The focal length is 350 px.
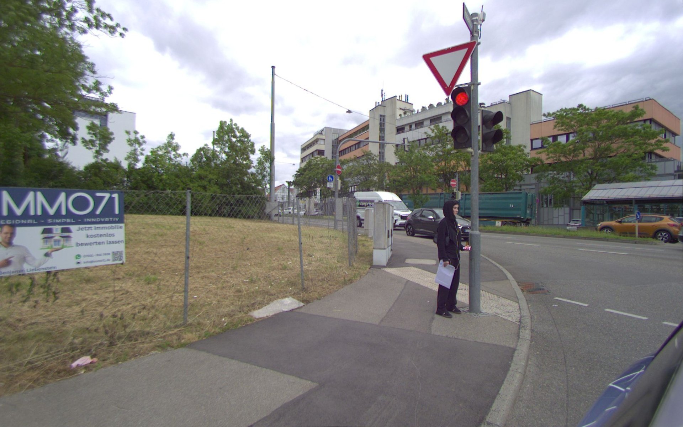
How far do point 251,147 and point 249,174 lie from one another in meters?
2.31

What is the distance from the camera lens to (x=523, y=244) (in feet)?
45.0

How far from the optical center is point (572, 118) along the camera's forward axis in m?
40.3

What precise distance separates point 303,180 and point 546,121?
157 feet

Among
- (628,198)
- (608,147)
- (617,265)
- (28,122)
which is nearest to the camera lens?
(617,265)

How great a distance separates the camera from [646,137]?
3616 cm

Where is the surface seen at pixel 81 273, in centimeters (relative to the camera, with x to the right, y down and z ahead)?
(-376, 91, 519)

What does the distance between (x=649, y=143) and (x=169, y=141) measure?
1691 inches

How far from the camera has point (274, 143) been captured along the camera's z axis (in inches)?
1062

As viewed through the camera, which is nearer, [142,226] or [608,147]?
[142,226]

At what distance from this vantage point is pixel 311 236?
12.2m

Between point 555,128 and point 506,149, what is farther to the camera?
point 555,128

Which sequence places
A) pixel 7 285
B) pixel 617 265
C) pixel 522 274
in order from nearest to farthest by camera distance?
pixel 7 285 → pixel 522 274 → pixel 617 265

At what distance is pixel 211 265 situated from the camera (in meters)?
6.57

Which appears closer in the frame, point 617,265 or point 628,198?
point 617,265

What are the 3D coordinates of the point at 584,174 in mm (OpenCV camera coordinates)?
(25962, -3478, 37033)

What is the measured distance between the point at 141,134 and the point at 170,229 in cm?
1677

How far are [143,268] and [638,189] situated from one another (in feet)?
118

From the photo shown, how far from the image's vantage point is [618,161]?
35.1m

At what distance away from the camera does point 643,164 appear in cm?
3520

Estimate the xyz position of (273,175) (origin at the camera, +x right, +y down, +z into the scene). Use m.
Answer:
(-4.80, -2.48, 26.75)

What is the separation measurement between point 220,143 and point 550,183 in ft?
141

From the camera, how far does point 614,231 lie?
18.4m
